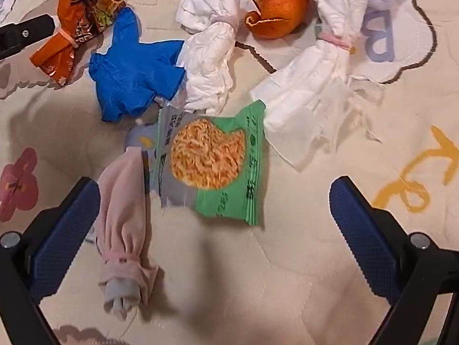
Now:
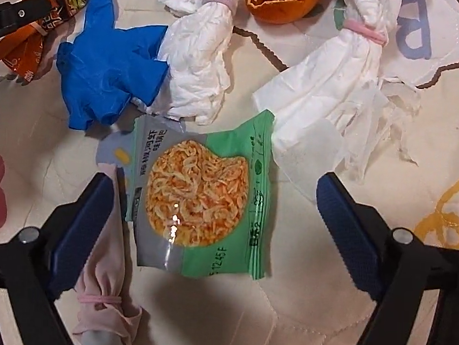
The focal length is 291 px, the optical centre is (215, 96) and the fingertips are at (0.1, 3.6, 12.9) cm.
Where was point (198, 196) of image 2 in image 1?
[208, 154]
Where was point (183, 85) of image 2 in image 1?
[196, 84]
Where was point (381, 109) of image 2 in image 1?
[347, 99]
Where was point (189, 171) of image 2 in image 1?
[202, 138]
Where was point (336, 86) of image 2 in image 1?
[312, 81]
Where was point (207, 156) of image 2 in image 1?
[215, 130]
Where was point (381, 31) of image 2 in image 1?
[347, 40]
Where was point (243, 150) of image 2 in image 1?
[241, 125]
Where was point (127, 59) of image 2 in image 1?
[152, 66]
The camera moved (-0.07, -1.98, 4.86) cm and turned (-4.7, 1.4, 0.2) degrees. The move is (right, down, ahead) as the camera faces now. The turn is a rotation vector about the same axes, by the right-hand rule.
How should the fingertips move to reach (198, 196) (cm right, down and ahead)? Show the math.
In image 1: (208, 154)
Lens distortion: small
Corrected for the turn = (208, 154) rotated by (4.7, -1.4, -0.2) degrees = (201, 130)
Disparity in y = 130 - 196 = -66 px
Pixels from centre = 130 - 96 = 34 px
Depth = (focal length * move down - pixels from centre * move ahead) / disparity = (291 * (-1.98) - 34 * 4.86) / (-66) = (-576.18 - 165.24) / (-66) = -741.42 / (-66) = 11.2 cm
Right of the camera ≈ -0.7 cm
Down from the camera ≈ 4.0 cm
Offset = (right, down, depth) - fingertips = (-0.7, 4.0, 11.2) - (0.1, 3.6, 12.9) = (-0.8, 0.4, -1.7) cm
Between the fingers? yes
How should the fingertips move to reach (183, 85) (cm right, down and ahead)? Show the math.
In image 1: (196, 84)
Lens distortion: small
Corrected for the turn = (196, 84) rotated by (4.7, -1.4, -0.2) degrees = (189, 60)
Disparity in y = 60 - 85 = -25 px
Pixels from centre = 60 - 96 = -36 px
Depth = (focal length * move down - pixels from centre * move ahead) / disparity = (291 * (-1.98) - (-36) * 4.86) / (-25) = (-576.18 - (-174.96)) / (-25) = -401.22 / (-25) = 16.0 cm
Right of the camera = (x - centre x) * depth / focal length = (183 - 215) * 16.0 / 291 = -1.8 cm
Down from the camera = (y - centre y) * depth / focal length = (85 - 96) * 16.0 / 291 = -0.6 cm
Offset = (right, down, depth) - fingertips = (-1.8, -0.6, 16.0) - (0.1, 3.6, 12.9) = (-1.9, -4.2, 3.1) cm
Between the fingers? no
